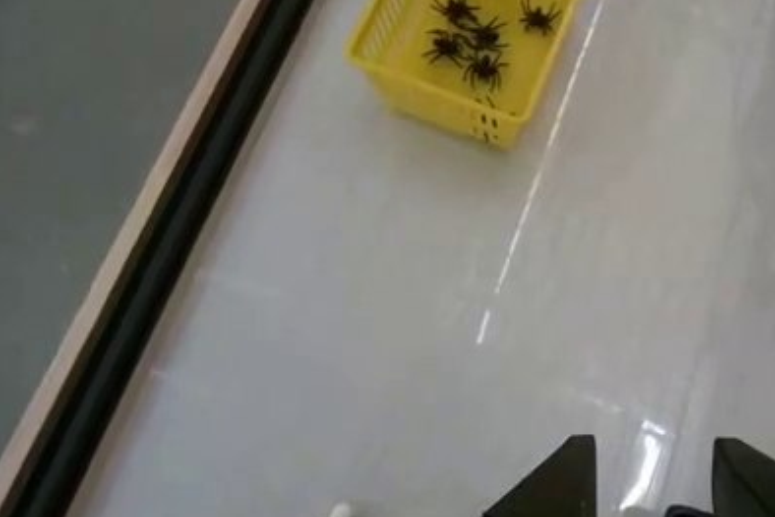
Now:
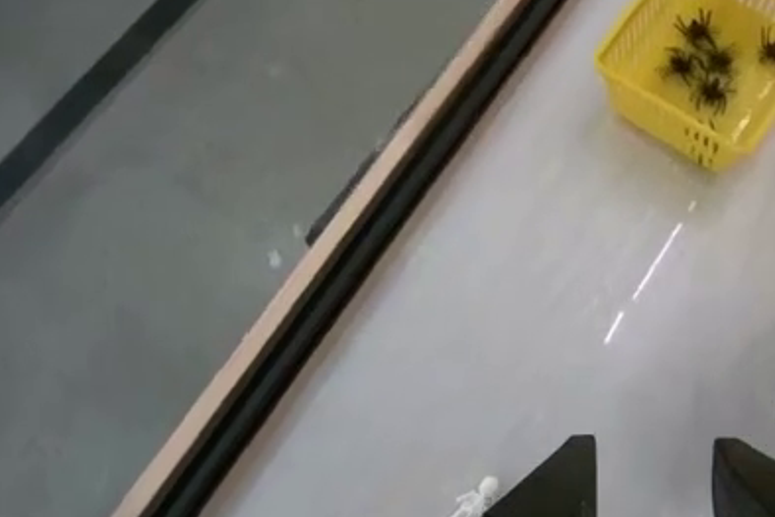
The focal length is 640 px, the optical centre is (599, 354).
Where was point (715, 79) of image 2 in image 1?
[484, 56]
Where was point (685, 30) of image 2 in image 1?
[444, 10]
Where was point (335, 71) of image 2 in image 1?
[100, 118]
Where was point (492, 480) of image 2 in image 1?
[344, 508]
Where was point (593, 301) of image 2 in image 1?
[410, 301]
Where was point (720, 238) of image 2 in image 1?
[525, 211]
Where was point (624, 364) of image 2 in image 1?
[456, 356]
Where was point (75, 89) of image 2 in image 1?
out of view
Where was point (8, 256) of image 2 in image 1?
out of view
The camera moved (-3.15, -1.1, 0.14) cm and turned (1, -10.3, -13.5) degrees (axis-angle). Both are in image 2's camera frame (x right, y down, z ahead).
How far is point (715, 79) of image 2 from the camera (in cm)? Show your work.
Same point in image 1: (484, 56)
Lens distortion: small
Without the rotation = (484, 56) rotated by (-1, 10.3, 13.5) degrees = (670, 66)
Shift in x = 670 − 715 = -45 px
Pixels from centre = 670 − 599 = 71 px
Depth = (focal length × move right − pixels from centre × move ahead) ÷ shift = (640 × (-3.15) − 71 × 0.14) ÷ (-45) = (-2016 − 9.94) ÷ (-45) = -2025.94 ÷ (-45) = 45.0 cm
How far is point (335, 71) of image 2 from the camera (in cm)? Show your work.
Same point in image 1: (100, 118)
Lens distortion: too large to triangulate
Depth ≈ 137.9 cm
